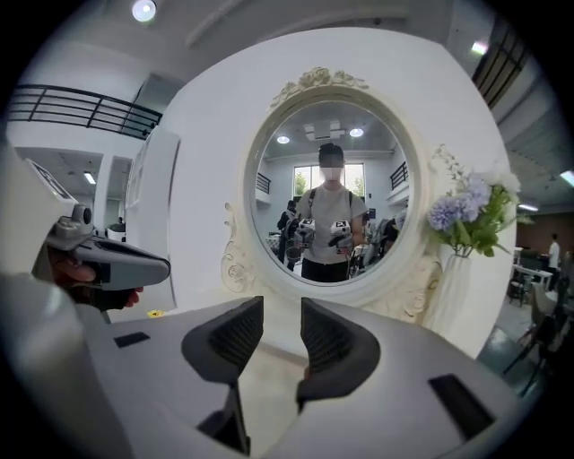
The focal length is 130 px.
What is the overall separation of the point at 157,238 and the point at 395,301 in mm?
1395

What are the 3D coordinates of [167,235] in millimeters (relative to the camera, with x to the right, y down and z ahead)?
(-960, 23, 915)

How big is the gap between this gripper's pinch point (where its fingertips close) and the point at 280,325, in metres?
0.27

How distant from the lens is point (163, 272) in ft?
0.40

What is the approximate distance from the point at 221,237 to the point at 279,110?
1.785 ft

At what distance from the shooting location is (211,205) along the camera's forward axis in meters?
0.61

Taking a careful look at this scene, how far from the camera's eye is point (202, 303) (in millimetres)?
359

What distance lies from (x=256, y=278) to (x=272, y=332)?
16.1 centimetres

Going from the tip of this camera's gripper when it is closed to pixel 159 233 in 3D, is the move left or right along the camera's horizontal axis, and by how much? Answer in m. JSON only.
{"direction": "left", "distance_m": 0.985}

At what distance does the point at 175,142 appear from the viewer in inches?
33.86

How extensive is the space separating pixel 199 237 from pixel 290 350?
68.8 centimetres

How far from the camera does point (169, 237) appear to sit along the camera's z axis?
916 millimetres

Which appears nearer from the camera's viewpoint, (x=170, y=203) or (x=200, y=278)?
(x=200, y=278)

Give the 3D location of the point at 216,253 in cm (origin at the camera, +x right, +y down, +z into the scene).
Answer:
(-31.9, 9.8, 60.2)

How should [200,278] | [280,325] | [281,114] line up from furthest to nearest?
1. [200,278]
2. [281,114]
3. [280,325]

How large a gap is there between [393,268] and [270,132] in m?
0.52

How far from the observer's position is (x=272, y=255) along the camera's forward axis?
392 mm

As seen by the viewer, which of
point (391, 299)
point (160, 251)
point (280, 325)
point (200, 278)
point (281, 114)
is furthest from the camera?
point (160, 251)

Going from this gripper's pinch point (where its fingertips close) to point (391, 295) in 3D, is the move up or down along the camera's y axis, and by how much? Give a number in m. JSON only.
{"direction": "down", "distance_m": 0.089}

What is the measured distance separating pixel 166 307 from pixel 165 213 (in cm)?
81.3

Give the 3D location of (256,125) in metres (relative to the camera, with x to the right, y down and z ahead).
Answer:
(-0.088, -0.351, 0.373)

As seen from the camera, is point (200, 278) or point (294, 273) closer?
point (294, 273)

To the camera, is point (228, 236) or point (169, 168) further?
point (169, 168)

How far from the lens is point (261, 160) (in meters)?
0.41

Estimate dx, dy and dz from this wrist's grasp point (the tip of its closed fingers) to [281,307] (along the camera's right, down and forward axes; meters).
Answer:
(-0.001, 0.166, 0.256)

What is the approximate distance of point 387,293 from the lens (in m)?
0.24

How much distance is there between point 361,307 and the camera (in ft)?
0.89
